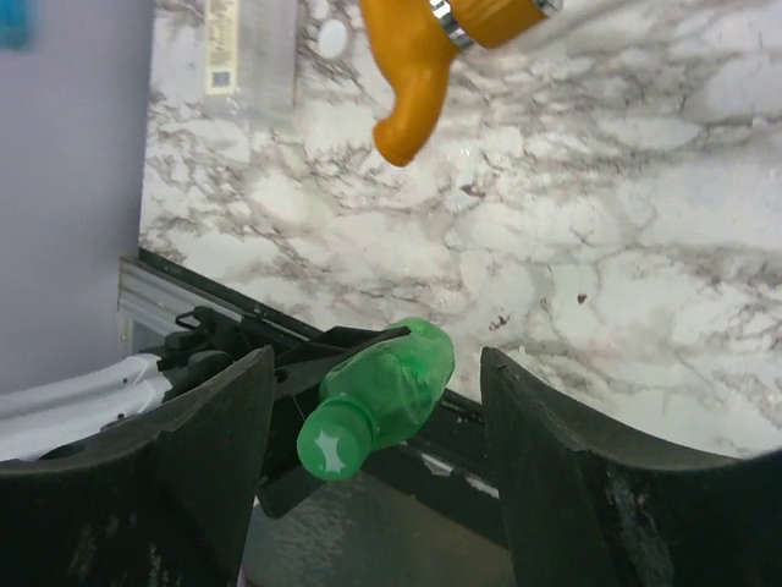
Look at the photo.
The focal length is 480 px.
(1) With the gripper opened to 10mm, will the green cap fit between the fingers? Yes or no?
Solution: no
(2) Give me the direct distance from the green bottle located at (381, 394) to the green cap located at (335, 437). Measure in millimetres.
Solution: The real-world distance between the green bottle located at (381, 394) and the green cap located at (335, 437) is approximately 40mm.
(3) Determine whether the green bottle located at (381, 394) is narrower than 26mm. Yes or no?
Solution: no
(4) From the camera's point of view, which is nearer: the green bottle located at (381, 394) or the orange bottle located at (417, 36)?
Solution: Between the green bottle located at (381, 394) and the orange bottle located at (417, 36), the one that comes first in depth is the orange bottle.
